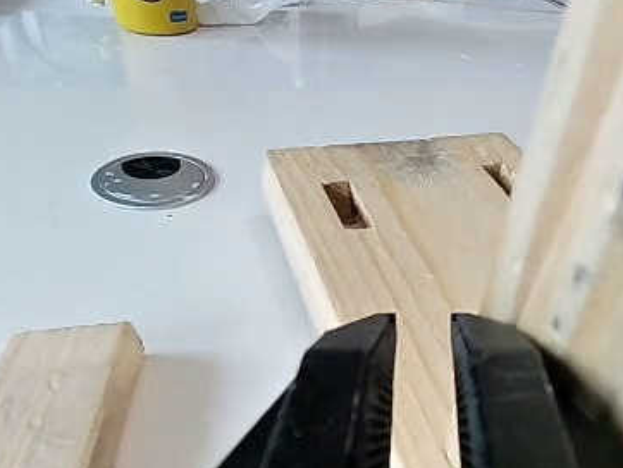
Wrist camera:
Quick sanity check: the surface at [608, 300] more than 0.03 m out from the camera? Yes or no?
yes
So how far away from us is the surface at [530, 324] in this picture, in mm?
77 mm
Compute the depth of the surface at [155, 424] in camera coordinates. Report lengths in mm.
175 mm
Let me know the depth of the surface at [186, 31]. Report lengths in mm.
529 mm
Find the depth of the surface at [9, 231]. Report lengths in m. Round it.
0.26 m
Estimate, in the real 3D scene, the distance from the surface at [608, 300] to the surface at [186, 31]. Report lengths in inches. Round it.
21 in
